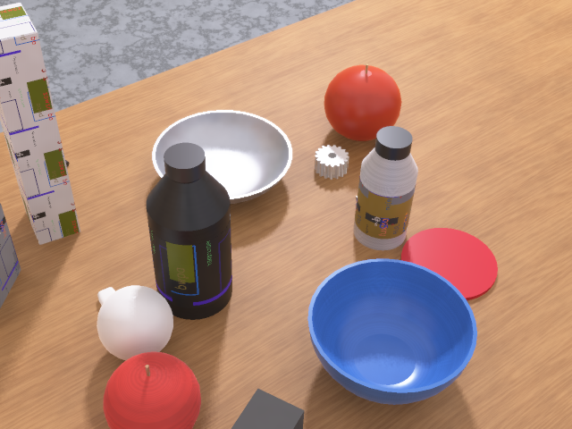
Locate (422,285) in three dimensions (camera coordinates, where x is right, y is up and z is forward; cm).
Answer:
(11.0, -5.7, 63.4)

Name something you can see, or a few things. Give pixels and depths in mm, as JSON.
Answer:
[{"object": "bowl", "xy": [232, 150], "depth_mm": 802}, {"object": "bottle", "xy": [190, 235], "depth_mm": 580}]

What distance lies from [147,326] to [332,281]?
5.81 inches

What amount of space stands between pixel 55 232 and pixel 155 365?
21.8 centimetres

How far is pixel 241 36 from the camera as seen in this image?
2.205 m

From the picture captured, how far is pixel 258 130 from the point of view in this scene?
2.628ft

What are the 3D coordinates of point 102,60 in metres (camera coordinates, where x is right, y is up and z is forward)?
(-0.492, 0.413, 2.097)

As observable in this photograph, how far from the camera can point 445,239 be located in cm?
72.0

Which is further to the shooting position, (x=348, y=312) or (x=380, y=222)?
(x=380, y=222)

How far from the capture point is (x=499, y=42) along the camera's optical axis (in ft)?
3.204

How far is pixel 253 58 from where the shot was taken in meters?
0.934

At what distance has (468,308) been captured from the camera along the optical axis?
1.963 feet

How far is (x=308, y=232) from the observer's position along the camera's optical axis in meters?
0.726

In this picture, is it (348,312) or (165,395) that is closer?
(165,395)

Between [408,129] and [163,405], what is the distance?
1.452 feet

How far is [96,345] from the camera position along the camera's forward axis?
62.8 centimetres

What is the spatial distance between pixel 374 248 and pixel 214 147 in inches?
8.09

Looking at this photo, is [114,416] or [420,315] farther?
[420,315]
